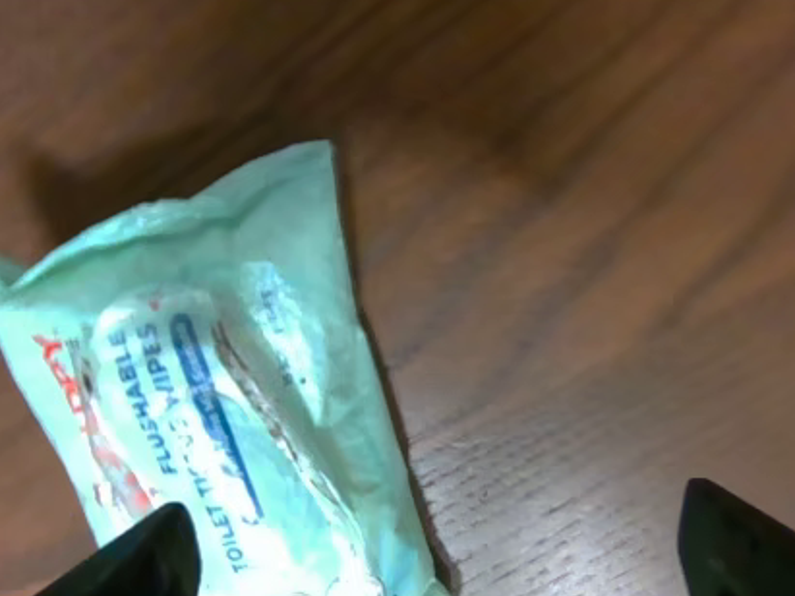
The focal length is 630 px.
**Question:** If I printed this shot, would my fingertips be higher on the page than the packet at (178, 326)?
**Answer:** No.

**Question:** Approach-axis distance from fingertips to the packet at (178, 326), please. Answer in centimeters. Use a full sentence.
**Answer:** Looking down the gripper's axis, the fingertips are behind the packet at (178, 326) by 3.6cm.

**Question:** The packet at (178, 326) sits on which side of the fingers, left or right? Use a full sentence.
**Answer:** To bring the tool in line with the packet at (178, 326), nudge it left.

